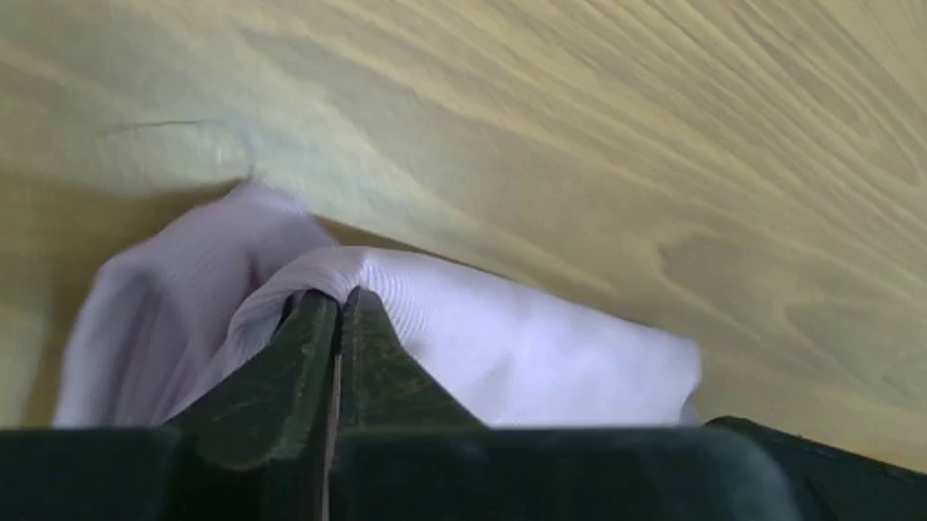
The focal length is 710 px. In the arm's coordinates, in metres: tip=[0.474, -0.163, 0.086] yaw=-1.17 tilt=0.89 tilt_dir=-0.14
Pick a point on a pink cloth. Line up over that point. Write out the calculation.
Pink cloth: pixel (183, 306)
Going straight down, the gripper lands at: (264, 266)
Offset right in the image ≈ -0.022 m
Offset up in the image ≈ -0.007 m
Image right, in the arm's axes = (cos(yaw), sin(yaw)) = (cos(-1.17), sin(-1.17)) = (0.390, -0.921)
Image up, in the arm's axes = (-sin(yaw), cos(yaw)) = (0.921, 0.390)
Move = offset right * image right + offset up * image up = -0.022 * (0.390, -0.921) + (-0.007) * (0.921, 0.390) = (-0.015, 0.018) m
New position = tip + move = (0.474, -0.163) + (-0.015, 0.018) = (0.459, -0.145) m
Distance to move = sqrt((-0.015)^2 + 0.018^2) = 0.023 m
Lined up to begin with (within 0.02 m)? 0.023 >= 0.02, so no
